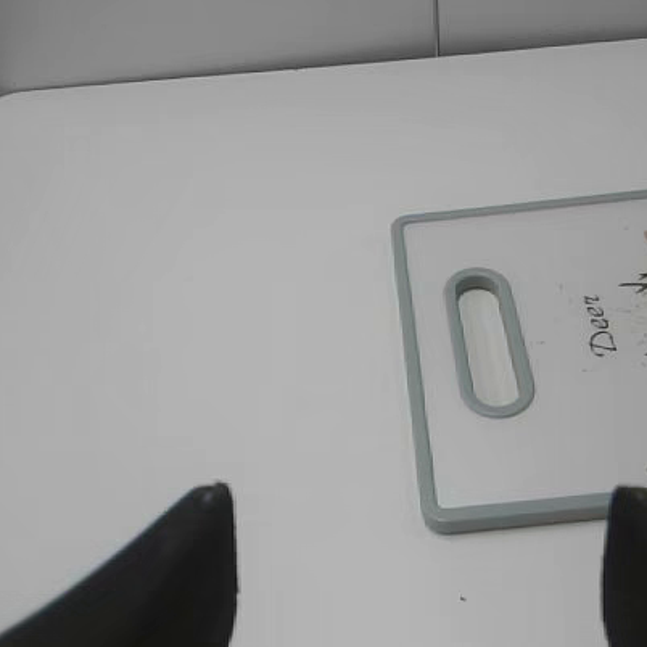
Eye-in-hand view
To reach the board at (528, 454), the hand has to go right.
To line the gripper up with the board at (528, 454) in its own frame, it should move 59 millimetres right and 124 millimetres down.
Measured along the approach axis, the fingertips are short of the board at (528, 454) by 253 millimetres.
